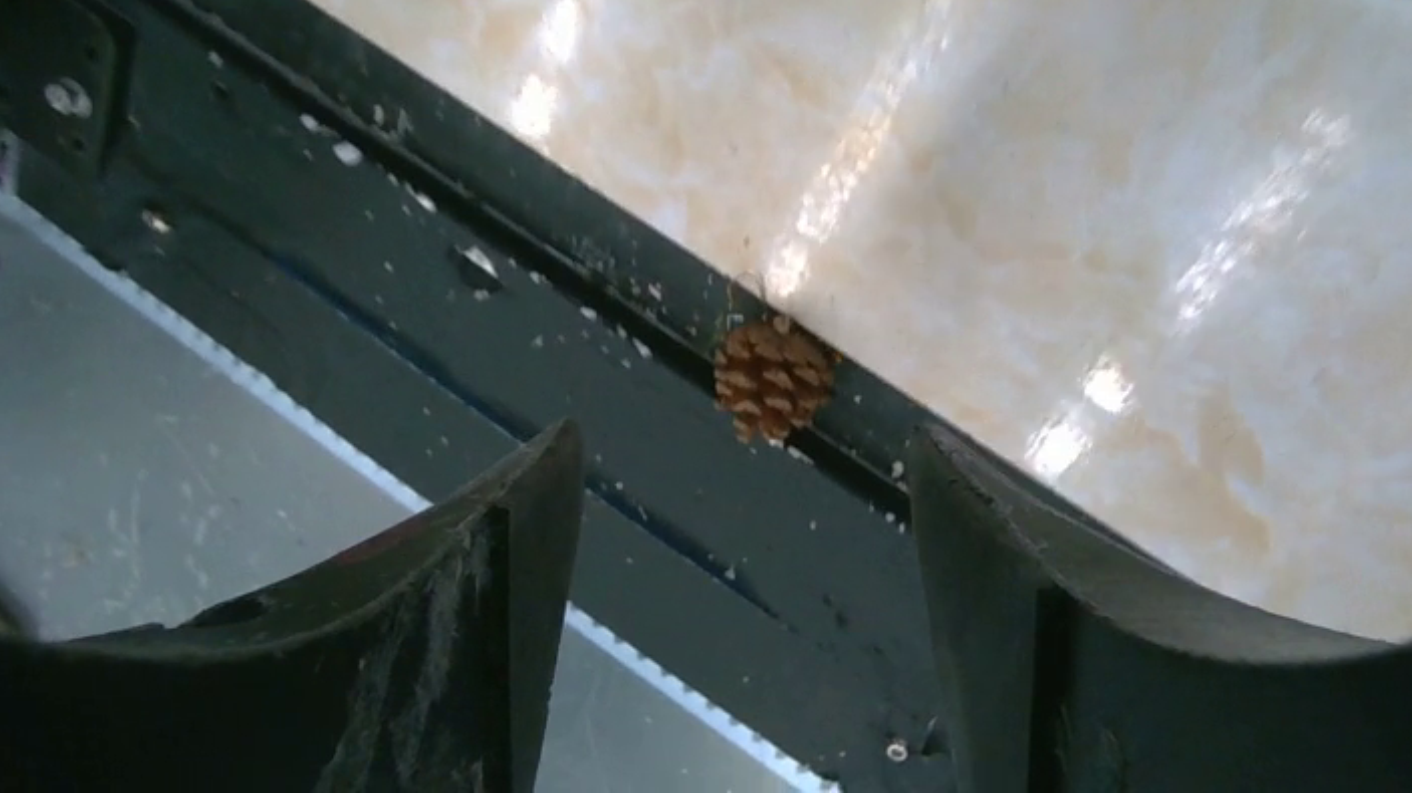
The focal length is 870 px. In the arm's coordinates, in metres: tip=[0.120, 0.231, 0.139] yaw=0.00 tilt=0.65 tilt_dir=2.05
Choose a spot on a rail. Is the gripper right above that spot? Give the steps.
Rail: pixel (519, 332)
Where the gripper would land: (889, 267)
Offset right in the image ≈ -0.132 m
Offset up in the image ≈ -0.035 m
Image right, in the arm's axes = (cos(yaw), sin(yaw)) = (cos(0.00), sin(0.00)) = (1.000, 0.000)
Image up, in the arm's axes = (-sin(yaw), cos(yaw)) = (0.000, 1.000)
Move = offset right * image right + offset up * image up = -0.132 * (1.000, 0.000) + (-0.035) * (0.000, 1.000) = (-0.132, -0.035) m
Target = tip + move = (0.120, 0.231) + (-0.132, -0.035) = (-0.012, 0.196) m
Length of the move = sqrt((-0.132)^2 + (-0.035)^2) = 0.137 m
Lined up (within 0.02 m)? 0.137 >= 0.02, so no
